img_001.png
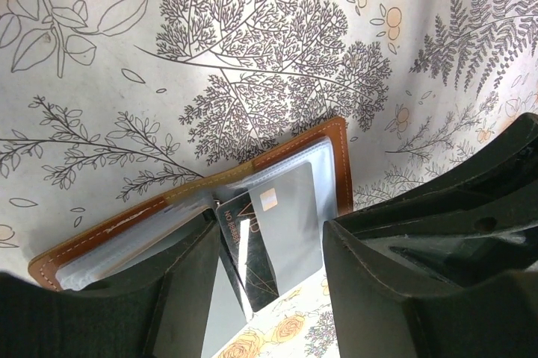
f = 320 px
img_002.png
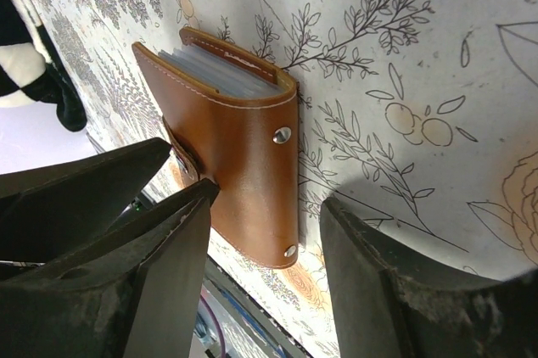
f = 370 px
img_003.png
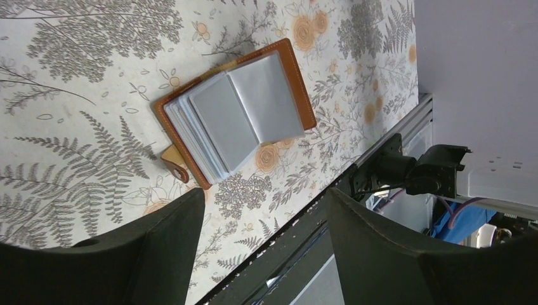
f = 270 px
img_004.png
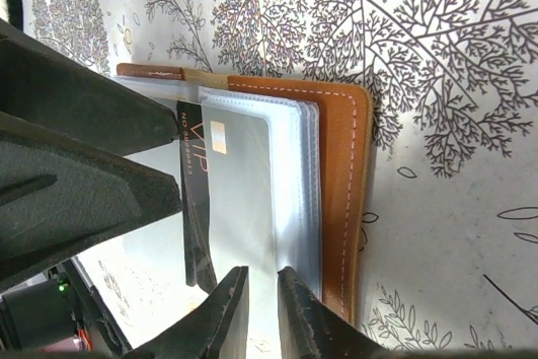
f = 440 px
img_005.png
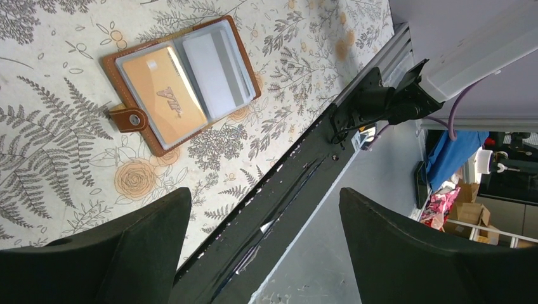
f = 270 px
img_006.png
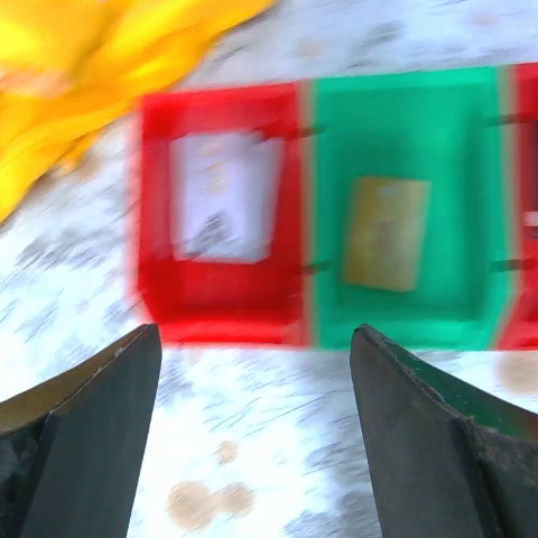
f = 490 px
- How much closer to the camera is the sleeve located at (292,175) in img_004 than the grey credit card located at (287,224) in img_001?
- 42 millimetres.
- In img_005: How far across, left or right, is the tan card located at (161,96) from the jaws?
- Left 105 millimetres.
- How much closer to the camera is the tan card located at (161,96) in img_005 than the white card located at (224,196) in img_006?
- 121 millimetres.
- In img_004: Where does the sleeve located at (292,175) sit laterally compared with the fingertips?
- Right 9 millimetres.
